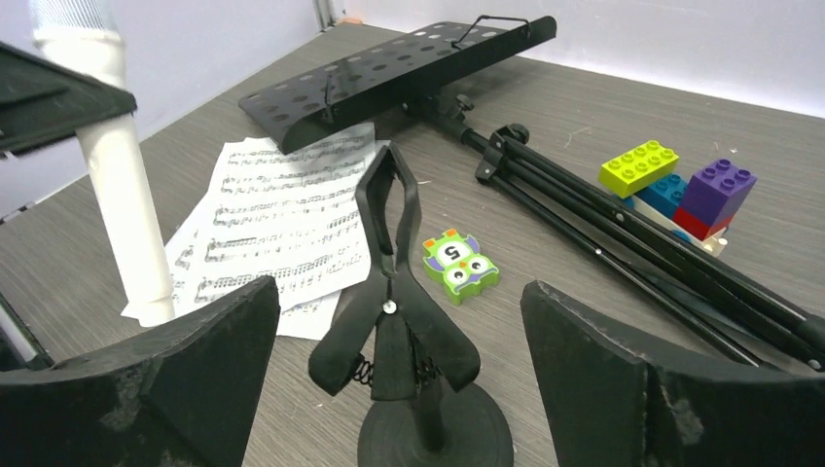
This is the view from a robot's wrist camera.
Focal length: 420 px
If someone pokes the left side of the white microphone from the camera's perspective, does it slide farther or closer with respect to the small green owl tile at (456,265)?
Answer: closer
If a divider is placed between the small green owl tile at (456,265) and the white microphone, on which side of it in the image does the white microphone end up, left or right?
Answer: left
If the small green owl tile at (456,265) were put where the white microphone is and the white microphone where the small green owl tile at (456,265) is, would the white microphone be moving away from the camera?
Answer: yes
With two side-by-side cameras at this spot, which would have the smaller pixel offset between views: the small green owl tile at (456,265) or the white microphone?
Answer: the small green owl tile
